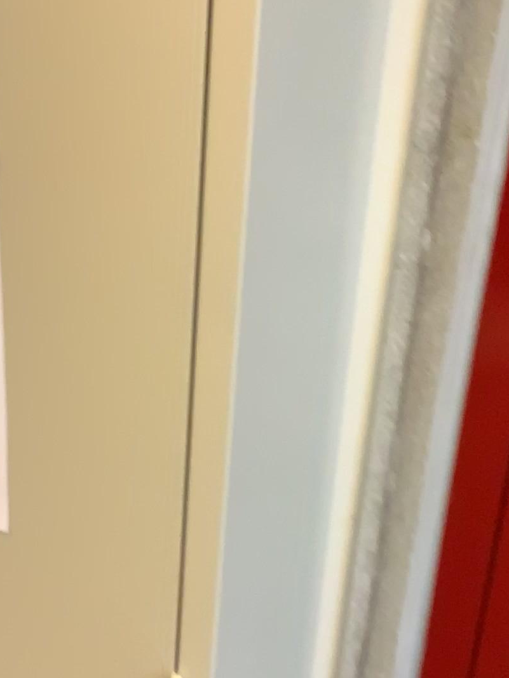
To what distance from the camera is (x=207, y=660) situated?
81cm

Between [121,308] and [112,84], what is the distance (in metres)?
0.15

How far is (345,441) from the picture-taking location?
1.26 meters

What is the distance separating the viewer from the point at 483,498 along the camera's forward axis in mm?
1336

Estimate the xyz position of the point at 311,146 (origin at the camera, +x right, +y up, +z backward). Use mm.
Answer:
(45, 148, -791)

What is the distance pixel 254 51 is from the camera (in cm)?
65

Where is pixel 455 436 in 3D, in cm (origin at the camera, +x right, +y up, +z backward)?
(26, -13, -130)

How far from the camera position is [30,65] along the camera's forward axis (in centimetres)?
68

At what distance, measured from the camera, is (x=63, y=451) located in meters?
0.78

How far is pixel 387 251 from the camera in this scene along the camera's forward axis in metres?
1.20

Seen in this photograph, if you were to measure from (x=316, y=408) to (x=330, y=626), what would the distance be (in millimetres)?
498

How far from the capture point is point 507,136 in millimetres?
1167

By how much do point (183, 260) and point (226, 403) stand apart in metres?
0.11

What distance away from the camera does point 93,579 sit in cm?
81

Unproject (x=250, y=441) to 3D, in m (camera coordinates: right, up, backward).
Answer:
(0.00, -0.08, -0.80)

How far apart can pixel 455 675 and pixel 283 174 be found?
91 cm
